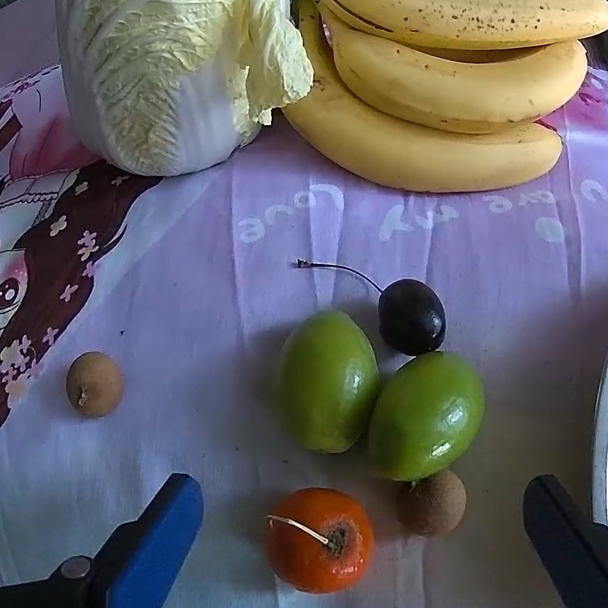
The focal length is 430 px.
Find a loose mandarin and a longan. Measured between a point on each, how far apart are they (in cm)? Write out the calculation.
Loose mandarin: at (319, 540), depth ≈ 12.0 cm
Longan: at (432, 502), depth ≈ 13.9 cm
Gap across the image ≈ 3.7 cm
Depth gap = 13.9 - 12.0 = 1.9 cm
Total distance = sqrt(gap across the image^2 + depth gap^2) = sqrt(3.7^2 + 1.9^2) = 4.2 cm
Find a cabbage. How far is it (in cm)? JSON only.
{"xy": [174, 24], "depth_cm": 10.6}
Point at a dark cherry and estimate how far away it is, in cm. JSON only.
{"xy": [411, 316], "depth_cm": 15.9}
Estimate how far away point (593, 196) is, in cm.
21.6
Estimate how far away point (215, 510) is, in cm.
14.9
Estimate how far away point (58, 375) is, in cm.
16.4
